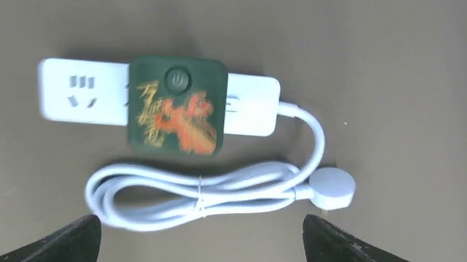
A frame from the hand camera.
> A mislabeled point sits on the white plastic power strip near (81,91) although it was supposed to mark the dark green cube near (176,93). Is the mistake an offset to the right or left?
left
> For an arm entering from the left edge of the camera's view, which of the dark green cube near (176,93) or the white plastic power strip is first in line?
the white plastic power strip
